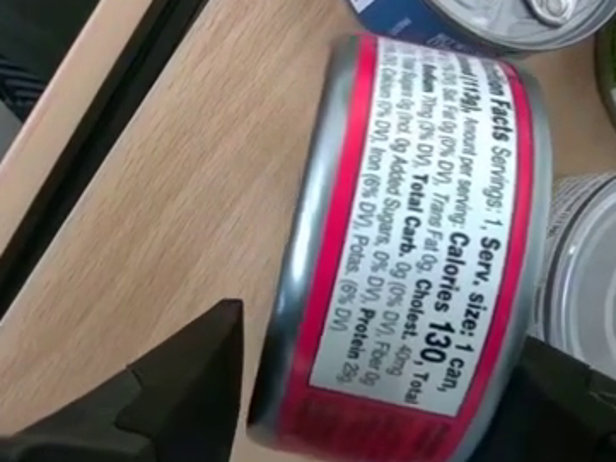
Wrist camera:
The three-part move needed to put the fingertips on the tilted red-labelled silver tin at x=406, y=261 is 5 millimetres to the right, 27 millimetres up and 31 millimetres back.
